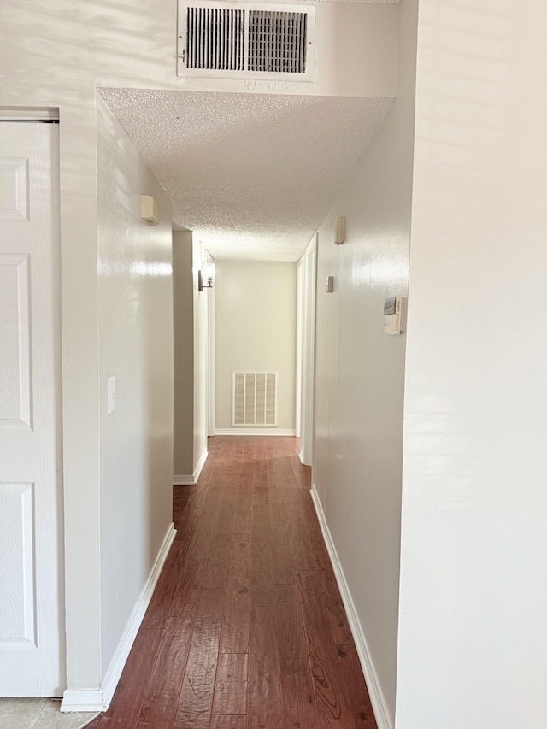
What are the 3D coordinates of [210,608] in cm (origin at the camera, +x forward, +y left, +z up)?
(235, 30, -117)

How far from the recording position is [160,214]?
2590 millimetres

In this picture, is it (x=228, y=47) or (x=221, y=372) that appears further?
(x=221, y=372)

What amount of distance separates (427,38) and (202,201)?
5.83 feet

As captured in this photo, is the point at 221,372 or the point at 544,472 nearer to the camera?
the point at 544,472

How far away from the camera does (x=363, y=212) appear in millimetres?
2090

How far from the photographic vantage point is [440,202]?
1416 millimetres

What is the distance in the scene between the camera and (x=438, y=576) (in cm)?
148

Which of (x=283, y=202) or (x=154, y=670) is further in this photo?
(x=283, y=202)

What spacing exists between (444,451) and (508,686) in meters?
0.77

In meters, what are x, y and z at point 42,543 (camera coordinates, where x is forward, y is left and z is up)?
(1.71, 0.81, -0.63)

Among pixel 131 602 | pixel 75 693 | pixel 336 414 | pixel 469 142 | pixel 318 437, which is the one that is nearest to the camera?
pixel 469 142

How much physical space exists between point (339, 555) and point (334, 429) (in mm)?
672

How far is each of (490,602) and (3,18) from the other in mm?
2370

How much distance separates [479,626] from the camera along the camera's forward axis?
4.88 feet

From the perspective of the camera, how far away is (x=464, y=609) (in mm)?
1482

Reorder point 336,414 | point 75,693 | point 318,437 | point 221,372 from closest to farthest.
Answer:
1. point 75,693
2. point 336,414
3. point 318,437
4. point 221,372

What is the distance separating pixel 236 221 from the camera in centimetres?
352

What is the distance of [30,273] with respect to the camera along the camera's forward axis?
166 centimetres

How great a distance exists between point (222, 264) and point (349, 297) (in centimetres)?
384

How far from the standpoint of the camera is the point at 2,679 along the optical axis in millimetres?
1724

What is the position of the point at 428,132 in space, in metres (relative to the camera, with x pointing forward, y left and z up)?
(1.40, -0.44, 0.67)

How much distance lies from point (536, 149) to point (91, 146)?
1376 millimetres
